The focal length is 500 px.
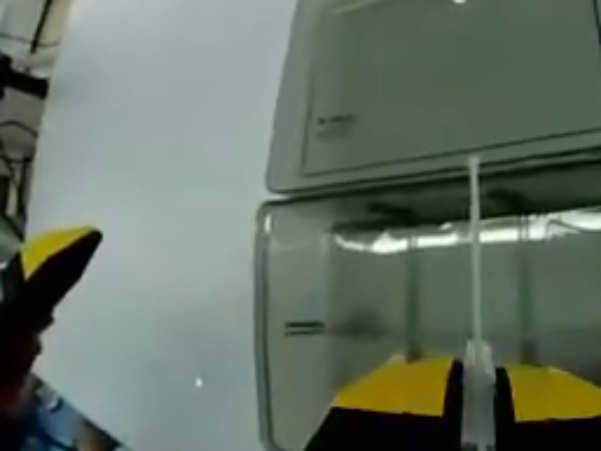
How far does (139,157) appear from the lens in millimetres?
422

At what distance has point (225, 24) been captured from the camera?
35.8 cm

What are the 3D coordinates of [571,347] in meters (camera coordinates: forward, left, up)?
(0.164, -0.098, -0.050)

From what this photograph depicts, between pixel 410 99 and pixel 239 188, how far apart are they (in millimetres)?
144

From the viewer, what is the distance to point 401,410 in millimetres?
91

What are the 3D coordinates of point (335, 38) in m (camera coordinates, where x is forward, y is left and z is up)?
(0.236, -0.015, 0.093)

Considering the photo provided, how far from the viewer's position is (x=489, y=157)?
0.533 feet

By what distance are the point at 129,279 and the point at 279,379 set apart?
23.5 cm

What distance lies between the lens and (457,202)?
185 millimetres

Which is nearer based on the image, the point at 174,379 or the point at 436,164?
the point at 436,164

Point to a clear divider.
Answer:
(473, 274)

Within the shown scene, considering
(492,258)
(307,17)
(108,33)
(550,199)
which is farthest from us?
(108,33)

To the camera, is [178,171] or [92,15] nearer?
[178,171]

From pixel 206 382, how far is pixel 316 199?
0.175 metres

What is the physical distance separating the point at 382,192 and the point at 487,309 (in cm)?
6.5

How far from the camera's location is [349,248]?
0.795 ft

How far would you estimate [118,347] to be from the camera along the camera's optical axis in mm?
422

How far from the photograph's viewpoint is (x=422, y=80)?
0.648ft
